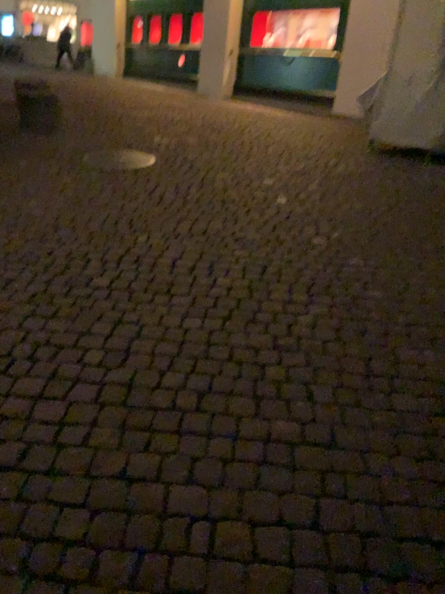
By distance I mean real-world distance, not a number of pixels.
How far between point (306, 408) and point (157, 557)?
2.65 ft

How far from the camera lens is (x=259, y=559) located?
50.3 inches

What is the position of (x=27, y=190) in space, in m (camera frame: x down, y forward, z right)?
(-0.79, 3.92, -1.53)

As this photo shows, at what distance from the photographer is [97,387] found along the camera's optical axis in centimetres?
192

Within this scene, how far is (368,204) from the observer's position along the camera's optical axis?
4.03 metres

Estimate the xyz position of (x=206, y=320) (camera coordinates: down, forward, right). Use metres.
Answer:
(0.14, 2.38, -0.07)

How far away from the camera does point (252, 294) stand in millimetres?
2627

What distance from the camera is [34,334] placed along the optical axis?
2.20 meters

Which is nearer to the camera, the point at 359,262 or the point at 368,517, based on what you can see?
the point at 368,517

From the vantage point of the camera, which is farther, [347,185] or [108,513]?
[347,185]

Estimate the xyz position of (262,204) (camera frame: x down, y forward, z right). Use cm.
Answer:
(-68, 393, 32)

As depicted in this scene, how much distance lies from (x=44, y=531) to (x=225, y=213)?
2.75 m

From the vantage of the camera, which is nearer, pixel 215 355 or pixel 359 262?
pixel 215 355

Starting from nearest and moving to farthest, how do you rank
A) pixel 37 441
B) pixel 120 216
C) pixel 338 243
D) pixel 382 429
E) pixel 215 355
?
pixel 37 441
pixel 382 429
pixel 215 355
pixel 338 243
pixel 120 216

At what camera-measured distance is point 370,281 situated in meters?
2.83

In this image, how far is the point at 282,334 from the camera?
229 cm

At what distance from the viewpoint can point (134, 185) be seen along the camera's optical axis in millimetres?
4316

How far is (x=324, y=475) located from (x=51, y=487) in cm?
85

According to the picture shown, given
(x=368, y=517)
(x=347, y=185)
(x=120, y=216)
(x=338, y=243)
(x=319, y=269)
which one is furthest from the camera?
(x=347, y=185)

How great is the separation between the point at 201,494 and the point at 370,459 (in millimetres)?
573

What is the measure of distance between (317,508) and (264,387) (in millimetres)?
593

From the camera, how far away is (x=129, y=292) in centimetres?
260

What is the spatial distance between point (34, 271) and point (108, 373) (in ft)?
3.64
